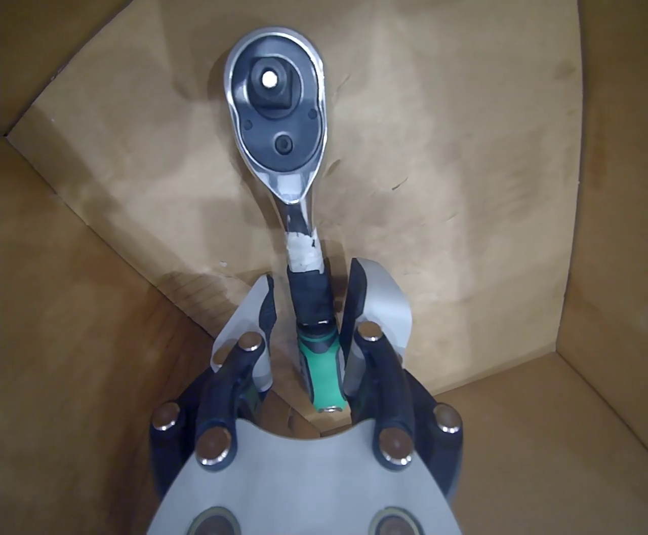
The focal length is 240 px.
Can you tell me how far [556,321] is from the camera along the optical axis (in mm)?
183

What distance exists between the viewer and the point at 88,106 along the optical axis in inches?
3.62

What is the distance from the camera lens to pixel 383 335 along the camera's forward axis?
0.086 m

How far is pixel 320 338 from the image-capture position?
0.432ft

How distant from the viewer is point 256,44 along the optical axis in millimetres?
77

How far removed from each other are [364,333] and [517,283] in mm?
140

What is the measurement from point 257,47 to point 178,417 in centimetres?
11.6

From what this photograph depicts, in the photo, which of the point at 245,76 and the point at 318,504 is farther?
the point at 245,76

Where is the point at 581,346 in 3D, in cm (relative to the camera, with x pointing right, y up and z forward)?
(20.8, -6.3, 17.6)

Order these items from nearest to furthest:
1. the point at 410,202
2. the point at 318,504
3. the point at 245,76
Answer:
1. the point at 318,504
2. the point at 245,76
3. the point at 410,202

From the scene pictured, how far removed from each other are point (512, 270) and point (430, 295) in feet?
0.181

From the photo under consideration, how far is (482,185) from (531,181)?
0.028 metres

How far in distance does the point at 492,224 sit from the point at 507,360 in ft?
0.462

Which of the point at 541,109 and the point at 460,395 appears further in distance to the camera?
the point at 460,395

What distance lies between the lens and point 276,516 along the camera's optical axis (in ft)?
0.167

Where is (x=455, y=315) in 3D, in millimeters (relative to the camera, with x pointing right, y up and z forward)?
(97, -36, 169)

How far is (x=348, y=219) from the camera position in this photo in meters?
0.127

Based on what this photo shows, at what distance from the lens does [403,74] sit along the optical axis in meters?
0.094

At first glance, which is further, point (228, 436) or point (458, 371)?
point (458, 371)

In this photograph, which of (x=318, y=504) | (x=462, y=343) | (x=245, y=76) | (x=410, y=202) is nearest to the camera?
(x=318, y=504)

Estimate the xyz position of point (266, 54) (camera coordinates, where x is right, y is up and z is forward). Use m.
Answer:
(-0.017, 0.071, 0.079)

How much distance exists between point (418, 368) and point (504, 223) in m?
0.126

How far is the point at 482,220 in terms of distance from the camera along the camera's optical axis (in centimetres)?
13.2
